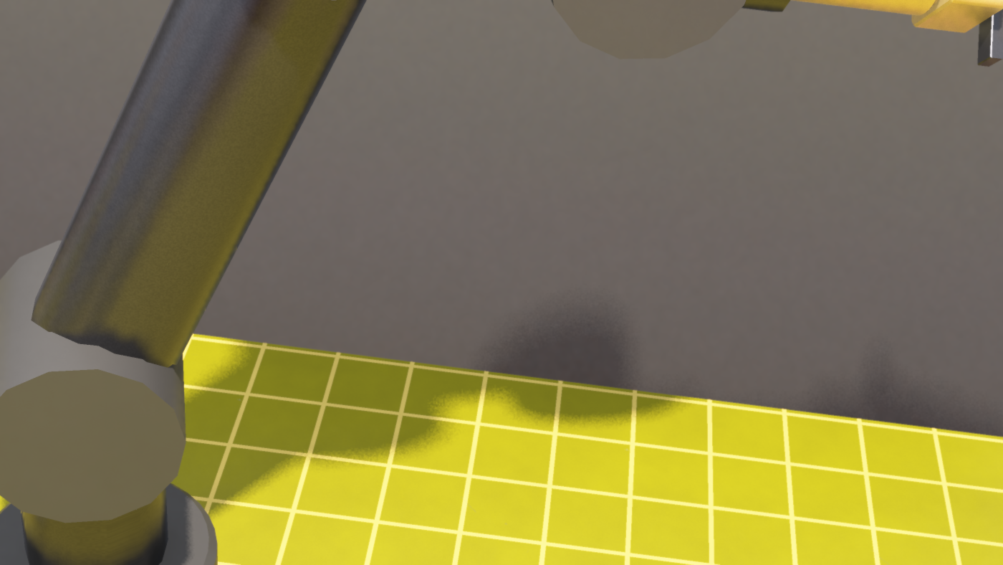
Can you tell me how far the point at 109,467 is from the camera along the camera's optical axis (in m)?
0.715

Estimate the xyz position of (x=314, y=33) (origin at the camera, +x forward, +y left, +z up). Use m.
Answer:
(0.627, 0.071, 0.095)

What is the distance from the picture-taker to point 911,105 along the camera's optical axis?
1.070m

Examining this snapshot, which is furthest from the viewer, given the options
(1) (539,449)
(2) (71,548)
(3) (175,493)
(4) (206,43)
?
(1) (539,449)

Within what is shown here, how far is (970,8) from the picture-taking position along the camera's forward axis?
69.4 centimetres

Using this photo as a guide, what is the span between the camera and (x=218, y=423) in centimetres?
93.7

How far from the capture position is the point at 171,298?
0.687 metres

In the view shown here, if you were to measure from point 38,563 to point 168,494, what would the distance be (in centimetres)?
8.1

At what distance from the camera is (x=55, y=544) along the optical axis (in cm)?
76.1

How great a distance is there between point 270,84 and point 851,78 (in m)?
0.534

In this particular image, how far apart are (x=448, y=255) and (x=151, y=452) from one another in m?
0.482

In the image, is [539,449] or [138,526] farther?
[539,449]

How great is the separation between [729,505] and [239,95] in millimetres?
415

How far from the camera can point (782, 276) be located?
1.156 meters

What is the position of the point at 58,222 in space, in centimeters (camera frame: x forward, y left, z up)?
(118.9, 32.1, 4.3)

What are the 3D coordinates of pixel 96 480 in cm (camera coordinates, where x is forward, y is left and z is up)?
(71.8, 17.7, -8.6)

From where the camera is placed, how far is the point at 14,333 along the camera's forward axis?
710 mm

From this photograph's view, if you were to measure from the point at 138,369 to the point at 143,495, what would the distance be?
0.066 meters

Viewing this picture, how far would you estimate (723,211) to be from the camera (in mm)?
1130

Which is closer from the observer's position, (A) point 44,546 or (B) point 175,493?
(A) point 44,546

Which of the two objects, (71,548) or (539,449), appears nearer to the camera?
(71,548)

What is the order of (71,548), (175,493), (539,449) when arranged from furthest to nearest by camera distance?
(539,449) → (175,493) → (71,548)

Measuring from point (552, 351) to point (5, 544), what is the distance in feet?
1.659
